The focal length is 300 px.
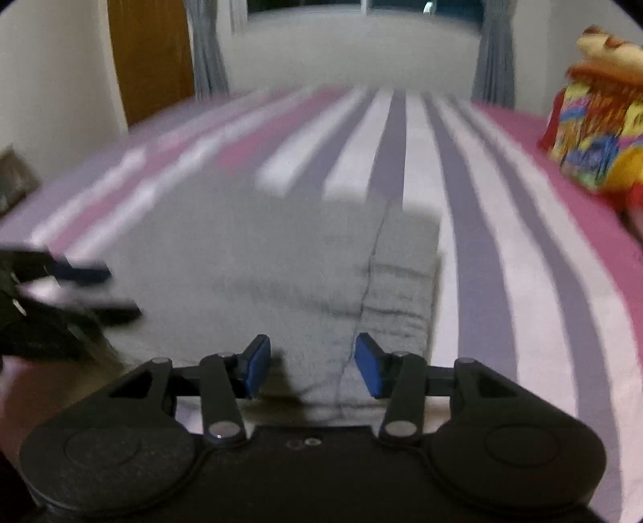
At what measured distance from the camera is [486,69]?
128.4cm

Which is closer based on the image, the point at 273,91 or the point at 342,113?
the point at 342,113

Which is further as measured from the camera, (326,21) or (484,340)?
(326,21)

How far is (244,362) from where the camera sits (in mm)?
104

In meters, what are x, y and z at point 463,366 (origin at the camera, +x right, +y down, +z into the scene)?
(0.048, 0.029, 0.087)

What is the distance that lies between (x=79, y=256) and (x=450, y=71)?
6.728 ft

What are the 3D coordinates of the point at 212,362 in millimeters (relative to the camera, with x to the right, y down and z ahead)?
(-35, 29, 94)

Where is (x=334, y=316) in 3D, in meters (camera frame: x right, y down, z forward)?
(0.012, 0.024, 0.183)

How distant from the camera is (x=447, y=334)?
7.71 inches

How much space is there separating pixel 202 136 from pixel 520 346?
2.221 ft

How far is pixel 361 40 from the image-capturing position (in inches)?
55.77

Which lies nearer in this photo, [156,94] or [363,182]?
[363,182]

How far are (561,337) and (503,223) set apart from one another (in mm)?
161

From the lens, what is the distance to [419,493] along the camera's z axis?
0.039 m

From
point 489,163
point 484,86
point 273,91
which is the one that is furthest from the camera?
point 484,86

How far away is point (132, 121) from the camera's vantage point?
185.8 centimetres

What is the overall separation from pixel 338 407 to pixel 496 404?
95mm

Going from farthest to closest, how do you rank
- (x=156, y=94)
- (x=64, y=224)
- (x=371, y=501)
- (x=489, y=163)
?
(x=156, y=94) > (x=489, y=163) > (x=64, y=224) > (x=371, y=501)

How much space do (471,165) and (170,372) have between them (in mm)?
485

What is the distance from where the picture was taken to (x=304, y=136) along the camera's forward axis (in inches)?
20.57

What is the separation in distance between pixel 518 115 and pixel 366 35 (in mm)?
1122

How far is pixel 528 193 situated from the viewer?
13.88 inches

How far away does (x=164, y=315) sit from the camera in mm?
189
